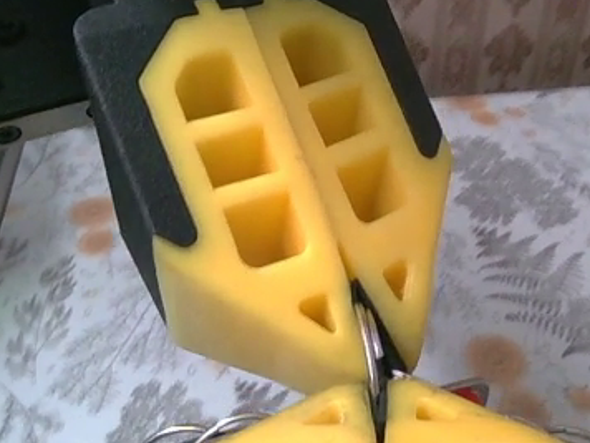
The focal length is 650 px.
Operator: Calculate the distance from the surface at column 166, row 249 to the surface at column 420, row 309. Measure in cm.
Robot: 4.0 centimeters
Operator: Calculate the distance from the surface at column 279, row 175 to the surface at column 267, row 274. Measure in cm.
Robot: 1.5 centimeters
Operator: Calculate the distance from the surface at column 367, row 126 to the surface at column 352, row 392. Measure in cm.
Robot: 4.4 centimeters
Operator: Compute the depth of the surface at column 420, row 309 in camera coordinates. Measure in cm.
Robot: 10.2 centimeters
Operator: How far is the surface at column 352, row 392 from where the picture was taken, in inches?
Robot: 3.4 inches
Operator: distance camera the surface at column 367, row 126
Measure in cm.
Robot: 10.8 centimeters
